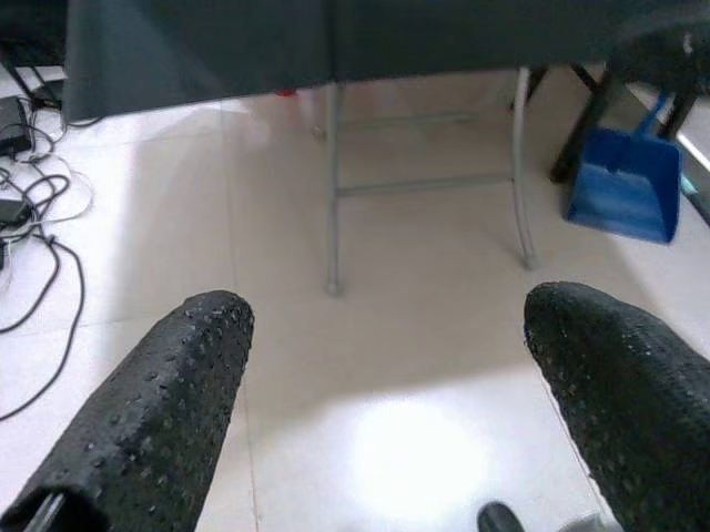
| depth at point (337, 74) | 35.7 cm. |
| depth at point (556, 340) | 8.9 cm. |
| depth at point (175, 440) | 6.4 cm. |
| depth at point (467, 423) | 81.3 cm. |
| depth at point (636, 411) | 6.7 cm. |
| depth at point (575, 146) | 108.2 cm. |
